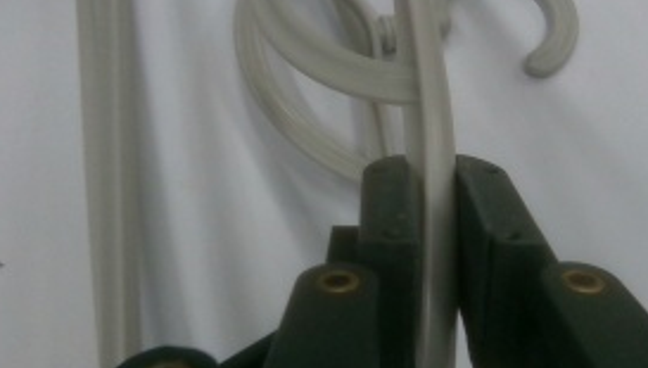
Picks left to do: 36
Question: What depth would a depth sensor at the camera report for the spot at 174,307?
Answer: 0.172 meters

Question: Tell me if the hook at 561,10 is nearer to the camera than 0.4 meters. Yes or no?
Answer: yes

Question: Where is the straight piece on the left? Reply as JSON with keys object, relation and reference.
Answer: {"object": "straight grey piece on the left", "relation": "on", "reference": "white surface"}

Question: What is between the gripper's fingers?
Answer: A pale grey bar

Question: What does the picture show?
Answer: A dark gripper with two fingers is around a pale grey bar, with more grey pieces, some curved, lying on a white surface.

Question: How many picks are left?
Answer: There are 36 picks left to do.

